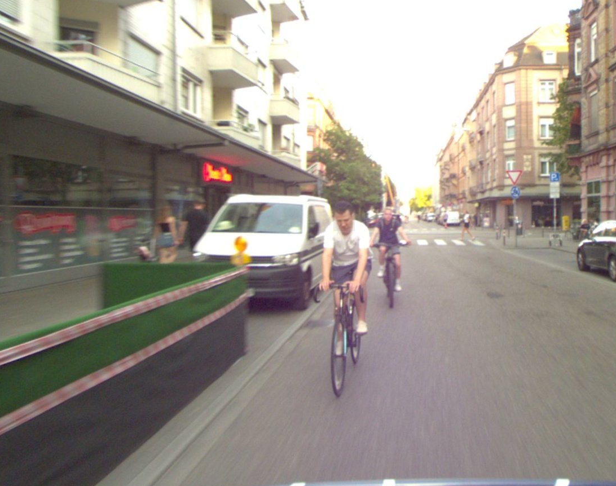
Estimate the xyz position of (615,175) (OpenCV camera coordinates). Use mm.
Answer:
(13850, -3016, 20848)

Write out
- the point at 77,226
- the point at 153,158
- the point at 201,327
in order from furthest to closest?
the point at 153,158 → the point at 77,226 → the point at 201,327

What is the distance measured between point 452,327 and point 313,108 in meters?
57.8

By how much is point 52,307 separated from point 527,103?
150 ft

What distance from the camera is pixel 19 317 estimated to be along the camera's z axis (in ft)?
29.4

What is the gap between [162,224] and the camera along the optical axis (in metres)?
12.7

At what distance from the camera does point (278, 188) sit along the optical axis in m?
28.7

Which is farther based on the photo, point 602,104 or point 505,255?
point 602,104

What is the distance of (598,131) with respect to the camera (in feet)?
74.6

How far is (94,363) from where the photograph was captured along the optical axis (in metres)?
3.29

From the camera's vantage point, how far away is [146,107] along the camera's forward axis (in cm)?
1035

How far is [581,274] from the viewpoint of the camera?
13.0m

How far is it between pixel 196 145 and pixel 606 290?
11.2 m

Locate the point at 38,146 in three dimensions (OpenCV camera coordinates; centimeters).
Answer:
(-498, -187, 1078)

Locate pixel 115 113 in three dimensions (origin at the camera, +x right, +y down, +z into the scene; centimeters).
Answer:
(-349, -247, 1036)

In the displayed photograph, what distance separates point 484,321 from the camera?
777cm

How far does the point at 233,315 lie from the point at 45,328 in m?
3.70

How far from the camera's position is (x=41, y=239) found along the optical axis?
426 inches

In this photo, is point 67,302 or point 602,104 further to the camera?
point 602,104

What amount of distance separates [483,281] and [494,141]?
4359 centimetres

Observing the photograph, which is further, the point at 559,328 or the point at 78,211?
the point at 78,211

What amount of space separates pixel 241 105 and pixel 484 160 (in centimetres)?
4255

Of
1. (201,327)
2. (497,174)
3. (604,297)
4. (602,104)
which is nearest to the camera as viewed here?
(201,327)
